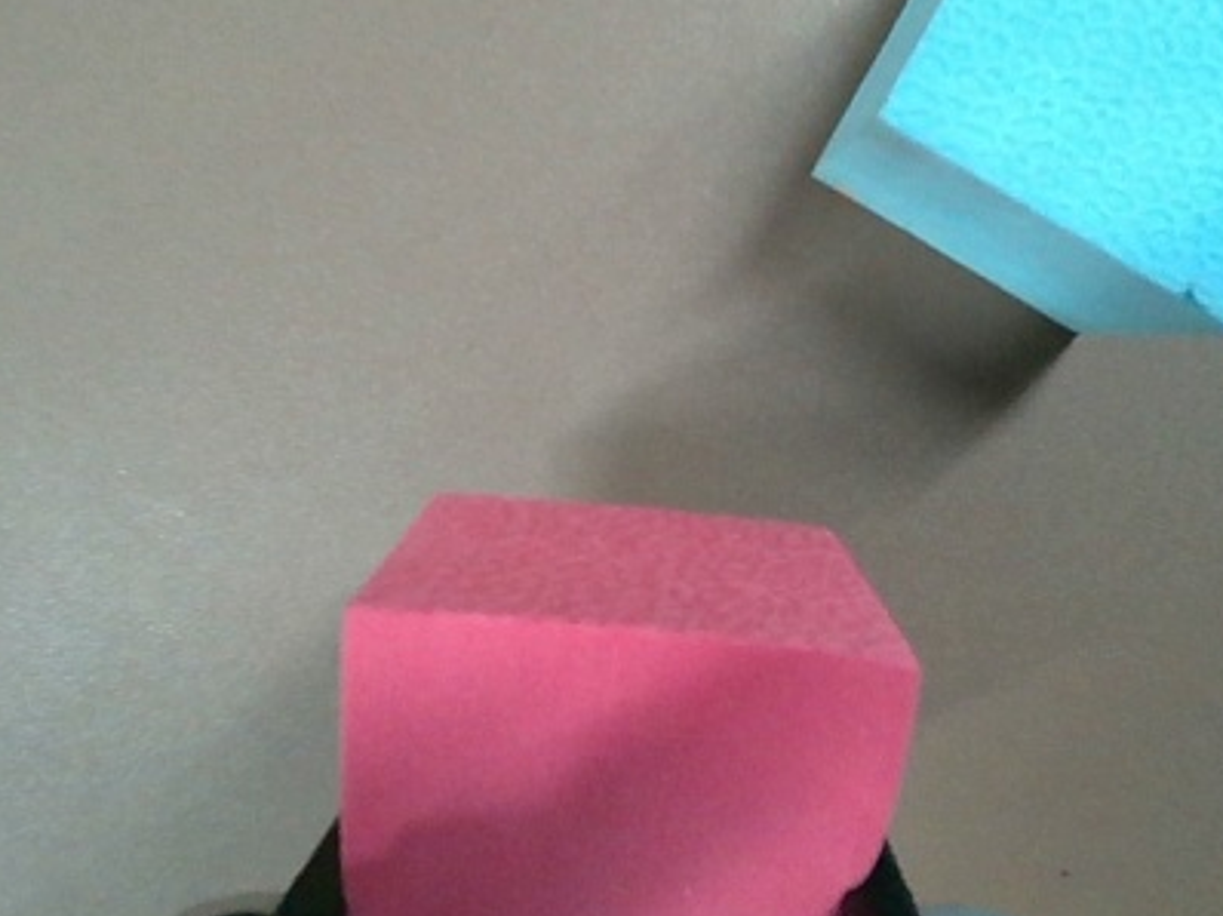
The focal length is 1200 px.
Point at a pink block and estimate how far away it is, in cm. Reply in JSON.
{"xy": [628, 720], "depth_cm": 11.7}
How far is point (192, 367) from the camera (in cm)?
21.2
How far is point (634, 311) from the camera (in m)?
0.214
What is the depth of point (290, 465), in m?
0.214
